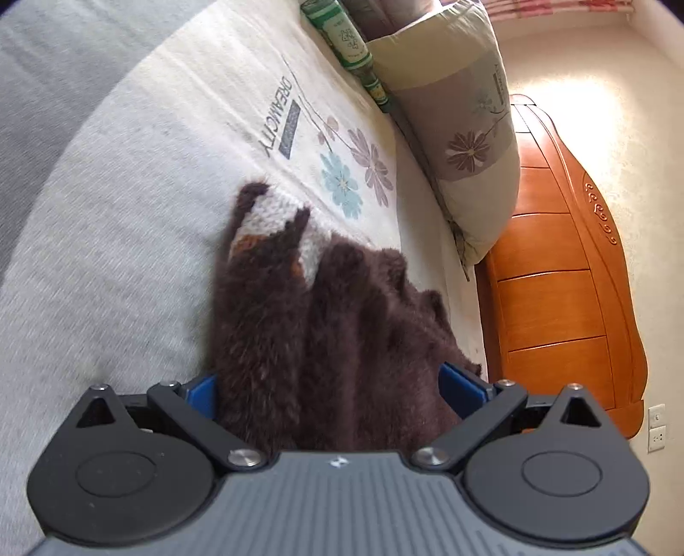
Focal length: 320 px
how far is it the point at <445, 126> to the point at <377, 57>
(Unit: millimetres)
Roughly 185 mm.
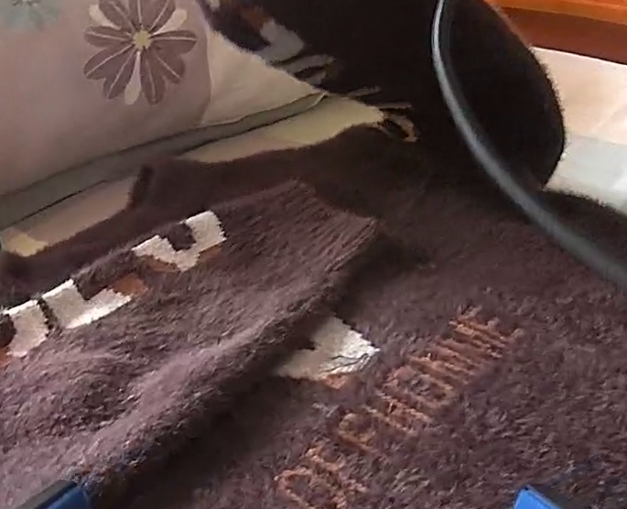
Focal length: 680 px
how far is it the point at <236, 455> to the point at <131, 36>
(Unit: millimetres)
Roughly 407 mm.
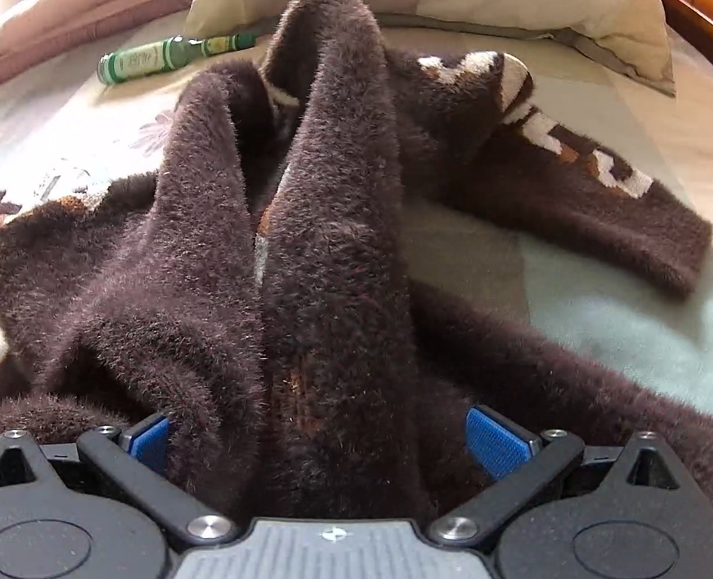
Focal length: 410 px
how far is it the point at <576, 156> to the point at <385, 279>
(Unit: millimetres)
Roughly 224 mm.
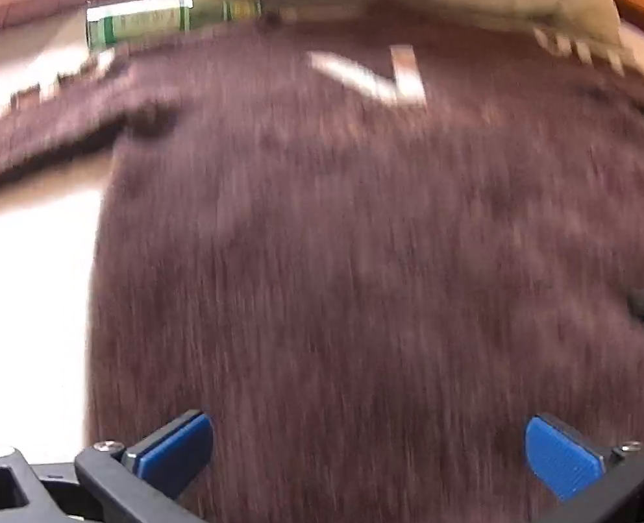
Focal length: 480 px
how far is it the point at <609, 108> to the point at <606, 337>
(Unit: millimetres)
Roughly 287 mm.
